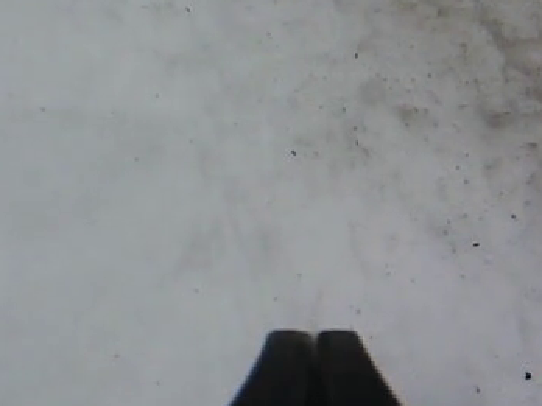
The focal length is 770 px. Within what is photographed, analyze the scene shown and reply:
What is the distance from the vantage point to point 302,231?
0.223 metres

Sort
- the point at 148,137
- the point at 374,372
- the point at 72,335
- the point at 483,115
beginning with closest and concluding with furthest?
1. the point at 374,372
2. the point at 72,335
3. the point at 148,137
4. the point at 483,115

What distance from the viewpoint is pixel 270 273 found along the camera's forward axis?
8.41 inches

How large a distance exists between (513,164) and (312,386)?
17.6cm

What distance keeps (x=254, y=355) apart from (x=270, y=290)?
0.064 ft

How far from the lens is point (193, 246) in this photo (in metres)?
0.213

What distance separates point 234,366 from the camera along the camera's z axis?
0.646 ft

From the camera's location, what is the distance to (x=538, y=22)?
30.2cm

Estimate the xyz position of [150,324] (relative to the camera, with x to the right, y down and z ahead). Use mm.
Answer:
(-31, 31, 198)

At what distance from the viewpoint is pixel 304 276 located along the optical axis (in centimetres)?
21.6

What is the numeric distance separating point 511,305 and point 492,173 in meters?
0.048

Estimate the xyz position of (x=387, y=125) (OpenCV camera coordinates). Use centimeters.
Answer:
(3.9, -2.6, 25.3)

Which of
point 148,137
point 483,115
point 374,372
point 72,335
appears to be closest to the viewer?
point 374,372

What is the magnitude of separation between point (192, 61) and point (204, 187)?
4.9cm

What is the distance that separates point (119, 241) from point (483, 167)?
0.122 meters

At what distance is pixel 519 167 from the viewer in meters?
0.257

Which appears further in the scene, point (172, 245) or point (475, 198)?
point (475, 198)

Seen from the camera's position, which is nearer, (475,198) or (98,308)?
(98,308)

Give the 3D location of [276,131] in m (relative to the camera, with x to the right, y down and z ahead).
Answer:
(0.002, -0.023, 0.241)

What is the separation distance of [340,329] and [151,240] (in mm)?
57

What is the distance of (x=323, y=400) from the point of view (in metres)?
0.100

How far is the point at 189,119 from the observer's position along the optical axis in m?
0.236

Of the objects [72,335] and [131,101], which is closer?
[72,335]
